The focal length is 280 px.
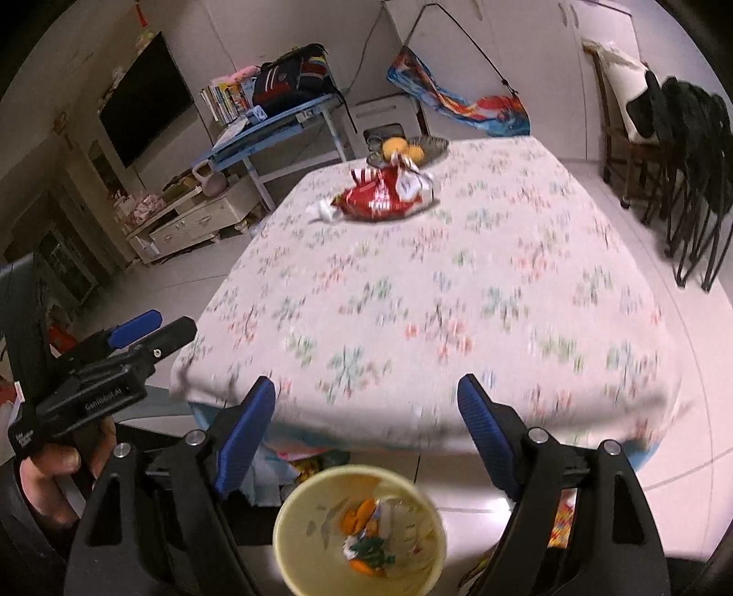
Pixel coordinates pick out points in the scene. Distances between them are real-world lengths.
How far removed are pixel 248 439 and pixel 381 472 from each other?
26.4 cm

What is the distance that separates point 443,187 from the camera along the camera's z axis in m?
0.350

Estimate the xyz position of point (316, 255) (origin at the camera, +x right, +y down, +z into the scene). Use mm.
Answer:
(-59, -63, 327)

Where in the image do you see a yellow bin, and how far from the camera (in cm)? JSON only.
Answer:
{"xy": [359, 527], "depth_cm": 39.5}

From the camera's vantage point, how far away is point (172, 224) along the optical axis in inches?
66.42

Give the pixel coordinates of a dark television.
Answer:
(146, 97)

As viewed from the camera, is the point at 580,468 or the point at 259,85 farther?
the point at 259,85

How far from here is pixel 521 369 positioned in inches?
6.11

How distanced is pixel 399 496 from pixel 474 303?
1.292 ft

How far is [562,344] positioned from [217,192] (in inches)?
71.60

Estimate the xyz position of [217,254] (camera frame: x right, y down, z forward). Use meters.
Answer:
(-0.952, -0.343, 1.598)

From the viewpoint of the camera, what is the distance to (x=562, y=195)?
0.841ft

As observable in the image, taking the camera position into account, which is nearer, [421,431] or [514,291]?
[421,431]

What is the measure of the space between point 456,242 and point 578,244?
0.410 ft

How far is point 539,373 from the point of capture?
148mm

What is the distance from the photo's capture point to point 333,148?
53.70 inches

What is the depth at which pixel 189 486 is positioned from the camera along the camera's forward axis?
0.163 ft

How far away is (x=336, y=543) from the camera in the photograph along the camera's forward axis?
367 mm

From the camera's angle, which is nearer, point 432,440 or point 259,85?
point 432,440
